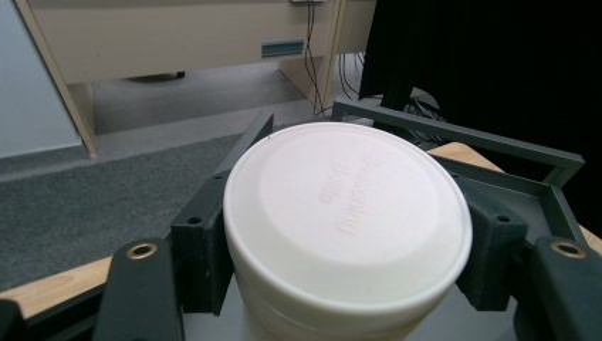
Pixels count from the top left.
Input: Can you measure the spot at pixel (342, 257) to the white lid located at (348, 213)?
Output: Going straight from the spot at pixel (342, 257) to the white lid located at (348, 213) covers 1.2 cm.
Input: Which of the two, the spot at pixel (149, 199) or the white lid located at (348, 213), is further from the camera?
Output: From the camera's viewpoint, the farther of the spot at pixel (149, 199) and the white lid located at (348, 213) is the spot at pixel (149, 199).
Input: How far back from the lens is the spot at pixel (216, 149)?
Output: Measured from the camera, the spot at pixel (216, 149) is 161.0 cm away.
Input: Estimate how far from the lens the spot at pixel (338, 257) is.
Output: Along the camera's viewing axis, the spot at pixel (338, 257) is 6.5 cm out.
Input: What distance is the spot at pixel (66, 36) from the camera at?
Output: The depth of the spot at pixel (66, 36) is 123.1 cm.
